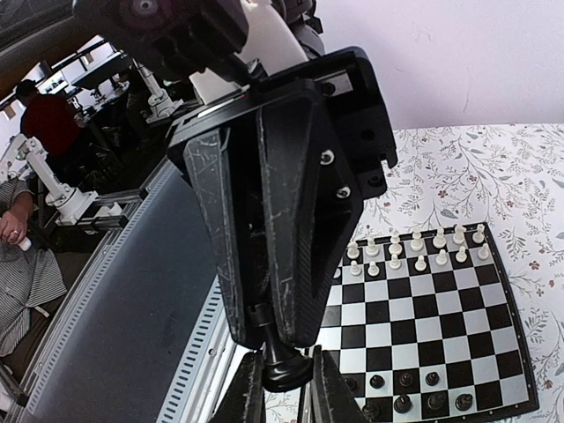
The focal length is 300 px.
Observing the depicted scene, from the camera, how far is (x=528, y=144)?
487 mm

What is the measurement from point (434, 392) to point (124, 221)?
794mm

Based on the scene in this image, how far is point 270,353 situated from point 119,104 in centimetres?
383.0

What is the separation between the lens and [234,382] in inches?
2.77

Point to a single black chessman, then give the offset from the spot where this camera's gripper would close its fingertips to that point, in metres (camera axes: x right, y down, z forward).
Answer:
[286, 368], offset (0.000, -0.006, -0.015)

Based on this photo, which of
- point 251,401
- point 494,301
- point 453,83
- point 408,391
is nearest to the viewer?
point 251,401

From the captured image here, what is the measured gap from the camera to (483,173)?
480 millimetres

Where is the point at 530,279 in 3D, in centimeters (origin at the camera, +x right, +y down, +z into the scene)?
(34.4, 9.8, 31.4)

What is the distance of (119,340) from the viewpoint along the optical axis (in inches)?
18.32

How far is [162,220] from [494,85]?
882mm

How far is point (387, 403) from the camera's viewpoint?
271mm

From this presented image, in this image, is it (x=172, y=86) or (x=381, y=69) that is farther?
(x=172, y=86)

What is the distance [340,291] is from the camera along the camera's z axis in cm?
39.9

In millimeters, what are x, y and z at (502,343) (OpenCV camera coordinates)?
(258, 158, 264)

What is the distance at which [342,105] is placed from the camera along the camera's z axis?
0.12m

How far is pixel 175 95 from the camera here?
1.35 metres

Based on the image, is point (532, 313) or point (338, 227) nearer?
point (338, 227)

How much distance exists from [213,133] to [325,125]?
0.136ft
